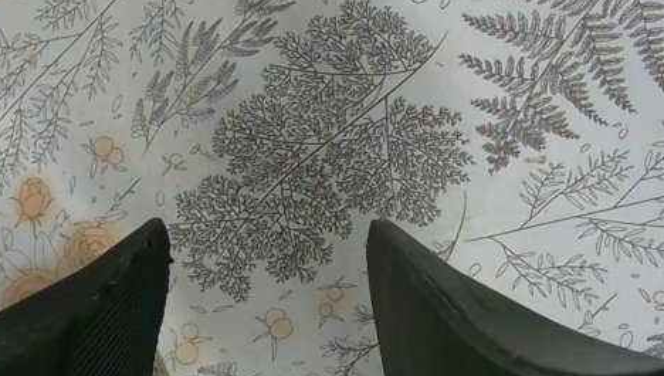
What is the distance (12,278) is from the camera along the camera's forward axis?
0.966 feet

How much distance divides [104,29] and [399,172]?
157 mm

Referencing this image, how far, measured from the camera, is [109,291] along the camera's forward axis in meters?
0.094

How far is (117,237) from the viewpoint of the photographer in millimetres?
291

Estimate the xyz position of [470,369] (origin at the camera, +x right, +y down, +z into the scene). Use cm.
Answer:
(1.6, 2.2, 7.7)

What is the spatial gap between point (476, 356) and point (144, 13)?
25.6 centimetres

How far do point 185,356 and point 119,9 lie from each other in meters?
0.170

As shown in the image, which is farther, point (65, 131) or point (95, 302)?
point (65, 131)

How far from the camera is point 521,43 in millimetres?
277

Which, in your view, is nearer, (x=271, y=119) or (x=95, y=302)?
(x=95, y=302)

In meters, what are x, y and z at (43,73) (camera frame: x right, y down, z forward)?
(-0.143, -0.057, 0.287)

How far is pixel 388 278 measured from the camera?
0.129 m

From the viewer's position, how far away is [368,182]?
28.4 cm

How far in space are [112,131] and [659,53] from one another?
24.9 centimetres

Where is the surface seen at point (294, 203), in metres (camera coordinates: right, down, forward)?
(-0.018, 0.007, 0.286)

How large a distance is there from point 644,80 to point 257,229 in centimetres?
18.3

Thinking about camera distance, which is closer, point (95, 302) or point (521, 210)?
point (95, 302)

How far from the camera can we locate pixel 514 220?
28.2cm

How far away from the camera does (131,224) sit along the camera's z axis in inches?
11.43

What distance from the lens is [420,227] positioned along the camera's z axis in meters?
0.284

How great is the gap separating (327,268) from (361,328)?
3.1 cm
